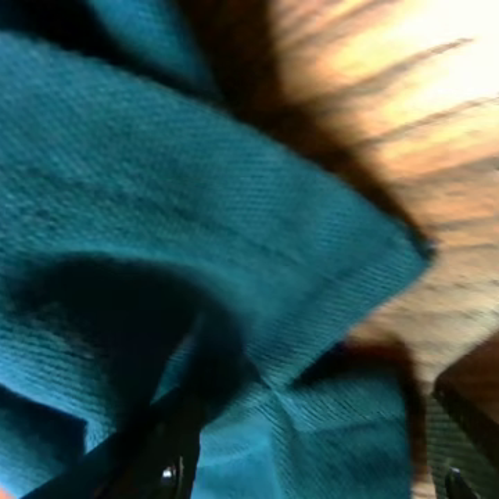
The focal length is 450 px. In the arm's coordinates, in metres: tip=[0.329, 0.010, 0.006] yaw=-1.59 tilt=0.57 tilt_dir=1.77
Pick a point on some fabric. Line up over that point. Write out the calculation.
Fabric: pixel (111, 240)
Going straight down, the gripper lands at: (318, 402)
Error right in the image ≈ -0.027 m
Error up in the image ≈ 0.042 m
Image right, in the arm's axes = (cos(yaw), sin(yaw)) = (cos(-1.59), sin(-1.59)) = (-0.019, -1.000)
Image up, in the arm's axes = (-sin(yaw), cos(yaw)) = (1.000, -0.019)
Move = error right × image right + error up × image up = -0.027 × (-0.019, -1.000) + 0.042 × (1.000, -0.019) = (0.043, 0.026) m
Goal = tip + move = (0.329, 0.010) + (0.043, 0.026) = (0.372, 0.036) m
Distance to move = √(0.043² + 0.026²) = 0.050 m
Lined up to begin with (within 0.02 m)? 0.050 ≥ 0.02, so no
